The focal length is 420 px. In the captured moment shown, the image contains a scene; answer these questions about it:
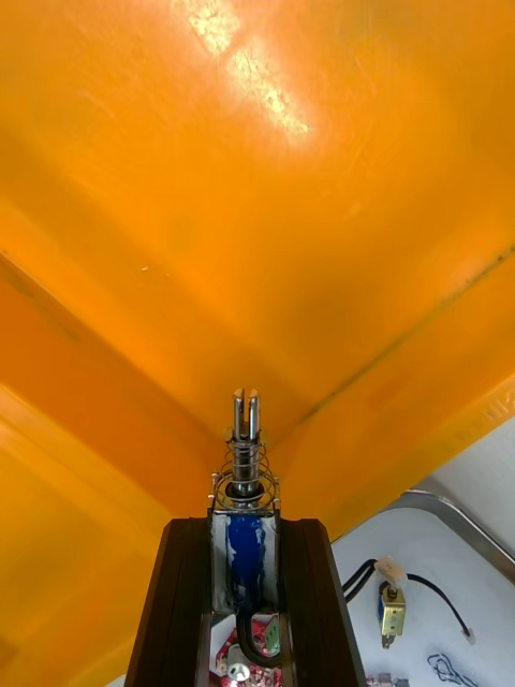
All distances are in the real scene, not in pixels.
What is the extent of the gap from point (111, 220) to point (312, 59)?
0.116m

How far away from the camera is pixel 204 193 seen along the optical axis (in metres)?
0.198

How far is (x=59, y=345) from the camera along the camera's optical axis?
20.7 cm

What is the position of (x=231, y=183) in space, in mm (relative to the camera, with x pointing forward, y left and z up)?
(196, 7, 70)

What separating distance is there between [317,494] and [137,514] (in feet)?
0.263

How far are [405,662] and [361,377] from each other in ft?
0.769

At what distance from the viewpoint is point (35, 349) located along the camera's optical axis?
0.635 ft

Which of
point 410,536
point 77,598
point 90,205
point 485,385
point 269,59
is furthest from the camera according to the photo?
point 77,598

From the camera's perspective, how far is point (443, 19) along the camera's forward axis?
0.169 metres

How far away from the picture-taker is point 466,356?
0.175m

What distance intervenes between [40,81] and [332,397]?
0.682 feet

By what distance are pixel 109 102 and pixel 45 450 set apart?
0.155 m

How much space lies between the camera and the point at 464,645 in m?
0.292

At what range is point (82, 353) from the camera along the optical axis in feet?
0.703

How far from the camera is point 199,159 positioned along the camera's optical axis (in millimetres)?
193

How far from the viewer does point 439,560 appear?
266 mm

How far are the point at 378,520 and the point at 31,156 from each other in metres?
0.277

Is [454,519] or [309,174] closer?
[309,174]

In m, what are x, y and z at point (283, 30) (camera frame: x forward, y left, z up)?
(0.173, -0.015, 0.126)

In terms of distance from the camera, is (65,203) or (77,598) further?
(77,598)

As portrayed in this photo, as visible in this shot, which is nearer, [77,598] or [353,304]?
[353,304]

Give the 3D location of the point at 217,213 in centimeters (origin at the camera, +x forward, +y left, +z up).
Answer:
(20.1, 1.4, 5.7)

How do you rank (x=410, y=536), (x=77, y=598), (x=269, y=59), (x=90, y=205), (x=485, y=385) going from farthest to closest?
(x=77, y=598) > (x=410, y=536) > (x=90, y=205) > (x=269, y=59) > (x=485, y=385)
